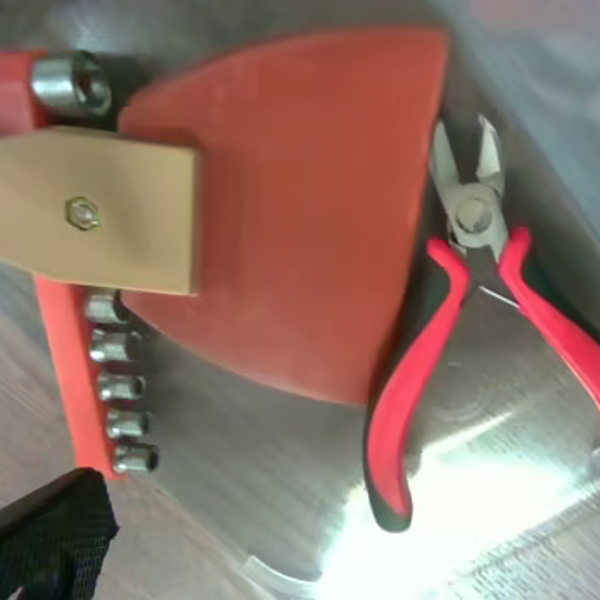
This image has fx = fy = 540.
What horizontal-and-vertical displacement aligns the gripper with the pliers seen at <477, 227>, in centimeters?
2.7 centimeters right, then 3.3 centimeters up.
